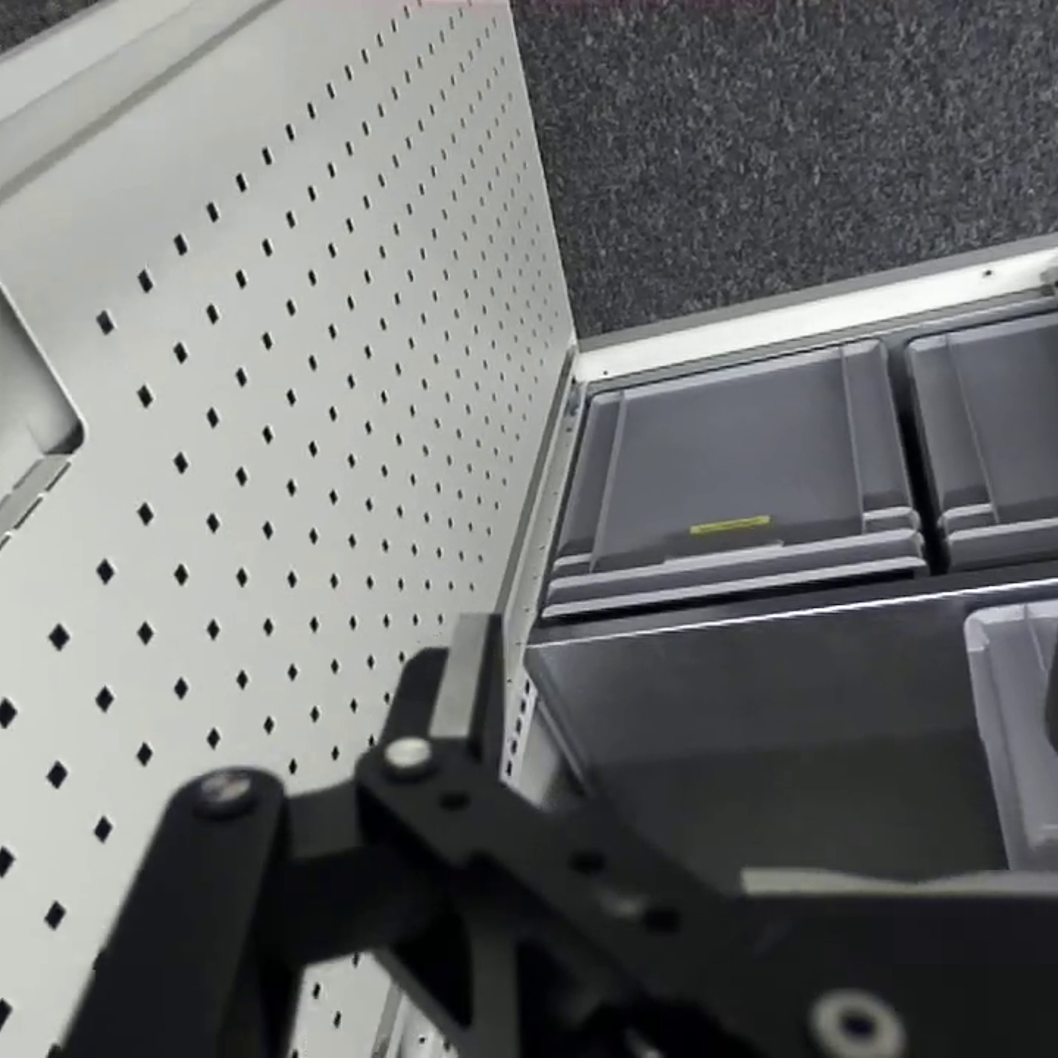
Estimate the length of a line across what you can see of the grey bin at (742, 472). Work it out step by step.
True size ≈ 38.6 cm
Edges: (567, 499), (902, 454)
Size in the image = √((902 − 567)² + (499 − 454)²) = 338 px
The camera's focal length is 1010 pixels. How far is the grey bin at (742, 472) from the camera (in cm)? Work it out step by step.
Distance = focal length × true size / size in the image = 1010 × 38.6 / 338 = 115.3 cm
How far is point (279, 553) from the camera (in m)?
0.57
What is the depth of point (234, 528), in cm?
52.8
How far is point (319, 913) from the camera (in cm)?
11.1
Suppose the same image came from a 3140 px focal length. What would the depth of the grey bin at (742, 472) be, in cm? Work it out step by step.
Distance = focal length × true size / size in the image = 3140 × 38.6 / 338 = 358.6 cm
